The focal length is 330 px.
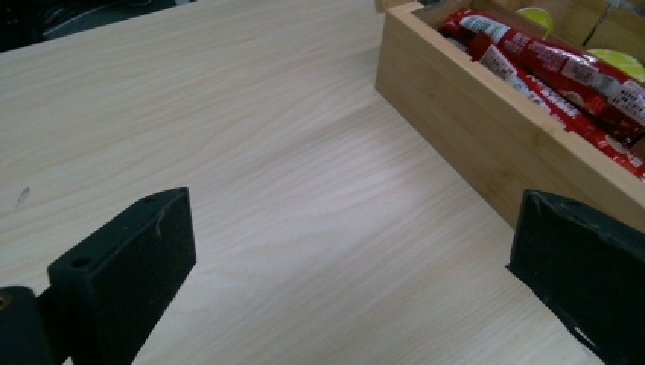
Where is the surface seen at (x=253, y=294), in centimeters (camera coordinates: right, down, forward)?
(-4.2, 6.8, 20.0)

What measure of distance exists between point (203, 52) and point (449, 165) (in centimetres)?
27.2

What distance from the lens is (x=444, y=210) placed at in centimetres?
23.1

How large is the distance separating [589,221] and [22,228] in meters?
0.31

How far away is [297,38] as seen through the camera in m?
0.36

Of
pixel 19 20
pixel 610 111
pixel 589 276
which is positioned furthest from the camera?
pixel 19 20

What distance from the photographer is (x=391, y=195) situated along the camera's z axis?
239mm

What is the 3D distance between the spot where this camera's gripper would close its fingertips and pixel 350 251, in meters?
0.11

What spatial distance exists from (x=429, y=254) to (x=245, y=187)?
0.450 ft

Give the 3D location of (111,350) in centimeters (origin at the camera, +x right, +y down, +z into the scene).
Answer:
(-3.9, 3.1, 6.1)

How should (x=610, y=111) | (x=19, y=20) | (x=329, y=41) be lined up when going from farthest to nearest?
(x=19, y=20) → (x=329, y=41) → (x=610, y=111)

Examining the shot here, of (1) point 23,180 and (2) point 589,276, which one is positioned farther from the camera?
(1) point 23,180

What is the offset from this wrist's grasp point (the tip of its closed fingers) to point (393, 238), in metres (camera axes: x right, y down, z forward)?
(0.037, 0.029, 0.106)

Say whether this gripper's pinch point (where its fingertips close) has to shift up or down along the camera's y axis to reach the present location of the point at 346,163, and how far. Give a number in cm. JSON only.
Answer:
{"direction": "up", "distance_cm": 2.2}

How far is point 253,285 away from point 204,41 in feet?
0.92

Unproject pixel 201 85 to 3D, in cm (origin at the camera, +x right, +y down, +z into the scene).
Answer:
(-11.6, -9.3, 31.5)

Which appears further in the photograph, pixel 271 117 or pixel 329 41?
pixel 329 41

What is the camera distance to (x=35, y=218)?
0.23m

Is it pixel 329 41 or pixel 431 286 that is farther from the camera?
pixel 329 41

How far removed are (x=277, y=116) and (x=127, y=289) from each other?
0.777 feet

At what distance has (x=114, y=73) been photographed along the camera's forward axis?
0.33m

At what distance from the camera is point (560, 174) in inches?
6.90

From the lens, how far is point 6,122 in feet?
0.95

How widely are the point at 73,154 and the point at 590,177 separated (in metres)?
0.35

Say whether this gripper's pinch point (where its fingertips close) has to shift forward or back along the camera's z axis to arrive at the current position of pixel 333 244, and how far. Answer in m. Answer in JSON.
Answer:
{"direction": "forward", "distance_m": 0.105}

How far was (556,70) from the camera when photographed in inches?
7.81

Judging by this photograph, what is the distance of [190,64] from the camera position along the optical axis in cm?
33.4
